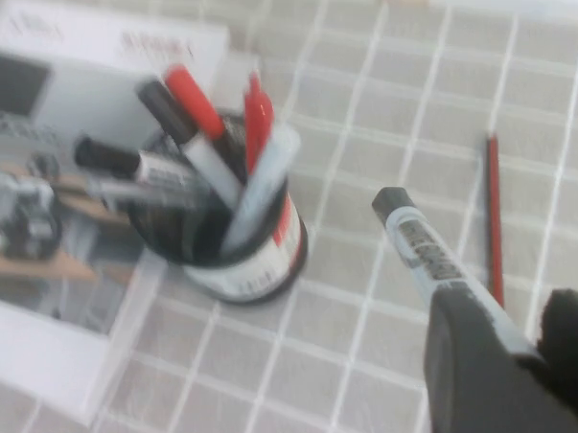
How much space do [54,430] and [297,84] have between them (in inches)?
11.54

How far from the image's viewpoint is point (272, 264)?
33.7 cm

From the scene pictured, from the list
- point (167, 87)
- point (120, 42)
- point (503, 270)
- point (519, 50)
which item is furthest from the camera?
point (120, 42)

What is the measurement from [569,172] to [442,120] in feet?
0.291

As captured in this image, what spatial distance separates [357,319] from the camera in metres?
0.367

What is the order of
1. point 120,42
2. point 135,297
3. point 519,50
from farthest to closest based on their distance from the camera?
point 120,42 → point 519,50 → point 135,297

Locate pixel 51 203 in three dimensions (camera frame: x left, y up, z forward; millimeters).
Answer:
(171, 9, 419)

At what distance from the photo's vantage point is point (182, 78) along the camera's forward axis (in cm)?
30.2

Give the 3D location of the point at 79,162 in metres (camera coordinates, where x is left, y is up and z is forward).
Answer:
(0.106, 0.027, 0.294)

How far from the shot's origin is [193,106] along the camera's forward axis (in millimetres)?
308

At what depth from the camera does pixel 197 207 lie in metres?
0.345

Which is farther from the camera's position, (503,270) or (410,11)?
(410,11)

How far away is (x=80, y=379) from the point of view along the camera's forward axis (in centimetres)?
36.9

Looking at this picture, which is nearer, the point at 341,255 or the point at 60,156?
the point at 341,255

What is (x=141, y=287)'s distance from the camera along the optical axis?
1.283 feet

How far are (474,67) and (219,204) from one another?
21.2 cm

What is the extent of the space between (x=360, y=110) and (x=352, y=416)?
0.211 meters

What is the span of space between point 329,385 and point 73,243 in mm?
201

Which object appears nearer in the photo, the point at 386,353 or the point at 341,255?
the point at 386,353

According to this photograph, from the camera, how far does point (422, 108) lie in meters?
0.414

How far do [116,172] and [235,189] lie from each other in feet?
0.224

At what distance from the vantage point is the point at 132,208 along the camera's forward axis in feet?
1.058

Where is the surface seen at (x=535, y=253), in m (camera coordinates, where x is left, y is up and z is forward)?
(-0.153, -0.023, 0.363)
